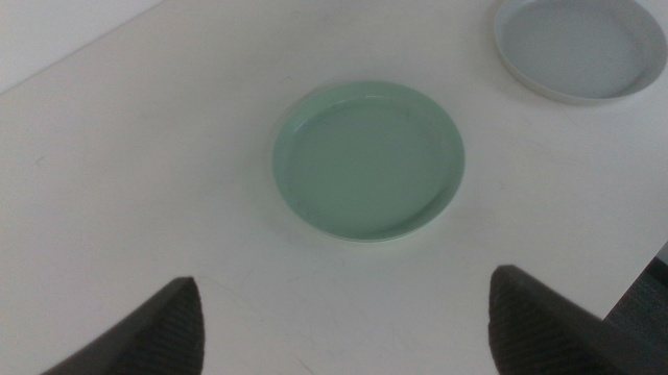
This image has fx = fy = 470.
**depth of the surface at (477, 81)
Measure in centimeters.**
53

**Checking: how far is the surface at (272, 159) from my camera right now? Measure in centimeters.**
46

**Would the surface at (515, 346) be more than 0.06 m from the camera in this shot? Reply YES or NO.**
YES

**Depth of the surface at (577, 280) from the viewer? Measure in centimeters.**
41

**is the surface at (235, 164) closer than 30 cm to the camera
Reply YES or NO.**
NO

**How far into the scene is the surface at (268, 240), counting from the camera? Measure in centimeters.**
44

